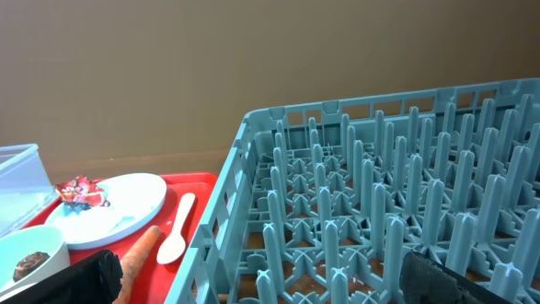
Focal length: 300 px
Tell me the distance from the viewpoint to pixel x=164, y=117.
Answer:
62.9 cm
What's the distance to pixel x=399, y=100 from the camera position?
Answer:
52.6 cm
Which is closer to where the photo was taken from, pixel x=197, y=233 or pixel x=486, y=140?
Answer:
pixel x=197, y=233
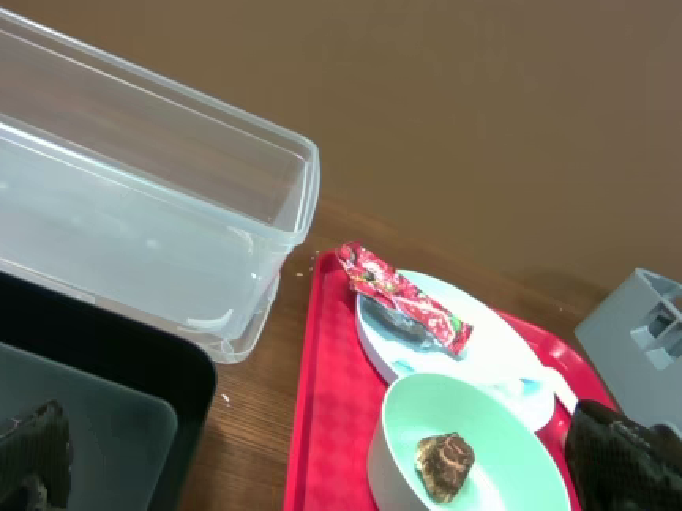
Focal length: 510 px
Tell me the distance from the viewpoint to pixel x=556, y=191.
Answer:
60.3 cm
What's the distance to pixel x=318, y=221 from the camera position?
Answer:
55.3 cm
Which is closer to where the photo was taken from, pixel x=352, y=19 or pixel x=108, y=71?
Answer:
pixel x=108, y=71
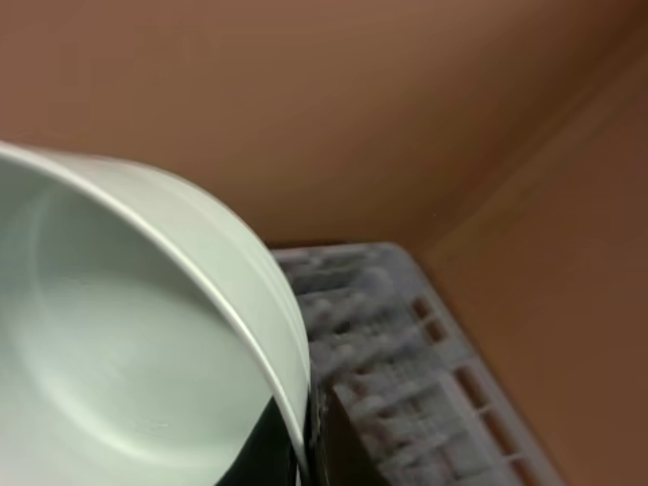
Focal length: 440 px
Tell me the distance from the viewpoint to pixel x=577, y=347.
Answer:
55.2 cm
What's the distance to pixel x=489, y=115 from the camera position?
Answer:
50.3 cm
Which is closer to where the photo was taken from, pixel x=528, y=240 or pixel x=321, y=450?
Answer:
pixel x=321, y=450
